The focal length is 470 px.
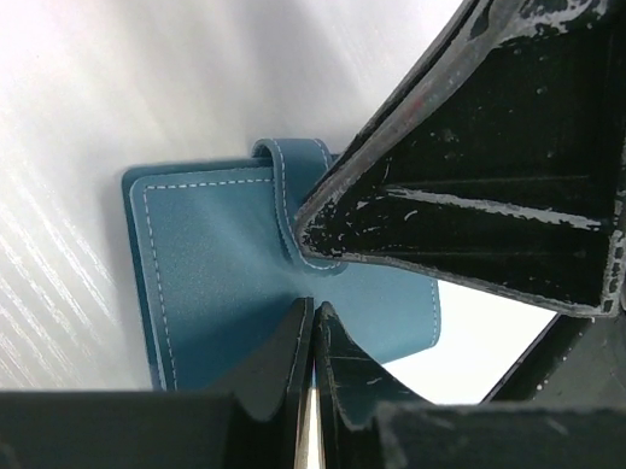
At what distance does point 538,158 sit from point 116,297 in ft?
0.377

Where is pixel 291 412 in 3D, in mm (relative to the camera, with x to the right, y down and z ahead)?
(-3, 29, 74)

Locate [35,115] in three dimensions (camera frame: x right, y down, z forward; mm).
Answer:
(-74, -32, 125)

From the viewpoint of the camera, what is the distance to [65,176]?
0.421 ft

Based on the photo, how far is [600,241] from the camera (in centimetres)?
9.5

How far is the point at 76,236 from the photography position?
0.130 meters

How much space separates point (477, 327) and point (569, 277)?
115 millimetres

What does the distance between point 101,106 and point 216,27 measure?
0.147 ft

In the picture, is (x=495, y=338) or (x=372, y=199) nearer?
(x=372, y=199)

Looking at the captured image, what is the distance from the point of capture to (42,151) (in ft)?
0.412

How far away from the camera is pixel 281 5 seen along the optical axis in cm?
16.2

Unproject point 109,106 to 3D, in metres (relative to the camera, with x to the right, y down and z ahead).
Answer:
(-0.058, -0.036, 0.134)

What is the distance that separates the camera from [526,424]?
0.032 meters

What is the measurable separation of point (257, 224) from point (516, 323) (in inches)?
5.97

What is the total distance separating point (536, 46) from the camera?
0.083m

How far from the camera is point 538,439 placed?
0.102 ft

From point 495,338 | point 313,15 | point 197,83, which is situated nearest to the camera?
point 197,83

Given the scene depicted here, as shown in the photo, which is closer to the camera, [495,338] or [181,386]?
[181,386]

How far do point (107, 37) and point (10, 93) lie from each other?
31mm

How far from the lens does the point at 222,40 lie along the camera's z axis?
151 millimetres

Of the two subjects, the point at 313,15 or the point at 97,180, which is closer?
the point at 97,180

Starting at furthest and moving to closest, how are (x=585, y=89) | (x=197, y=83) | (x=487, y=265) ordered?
(x=197, y=83)
(x=487, y=265)
(x=585, y=89)

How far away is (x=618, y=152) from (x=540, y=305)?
0.125ft
